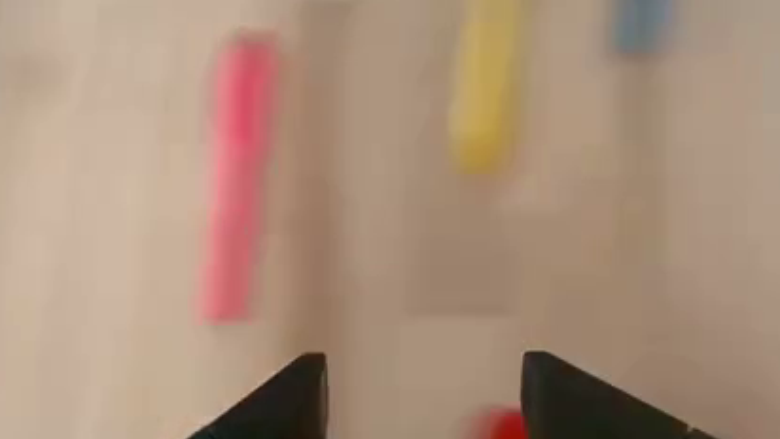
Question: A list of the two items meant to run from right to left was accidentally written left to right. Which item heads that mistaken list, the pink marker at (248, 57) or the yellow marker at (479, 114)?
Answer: the pink marker

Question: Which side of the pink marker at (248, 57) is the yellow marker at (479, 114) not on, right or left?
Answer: left

